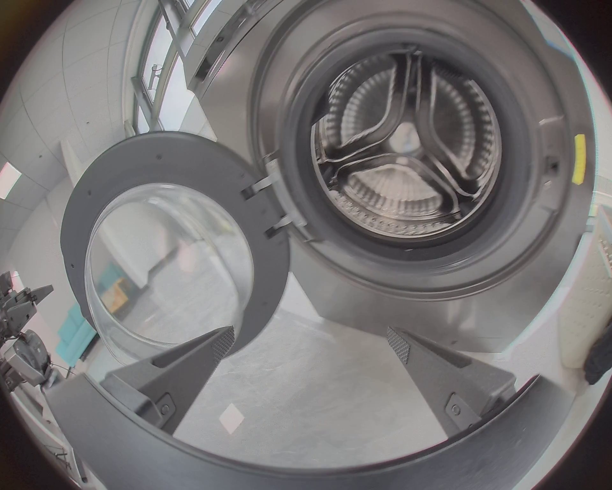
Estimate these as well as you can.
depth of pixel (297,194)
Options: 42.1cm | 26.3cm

26.3cm

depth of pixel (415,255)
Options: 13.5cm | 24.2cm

24.2cm

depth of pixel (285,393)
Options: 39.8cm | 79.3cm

39.8cm

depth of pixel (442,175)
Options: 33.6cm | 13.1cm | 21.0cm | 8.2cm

33.6cm

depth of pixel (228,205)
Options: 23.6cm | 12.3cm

23.6cm

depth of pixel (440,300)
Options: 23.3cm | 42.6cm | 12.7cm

23.3cm

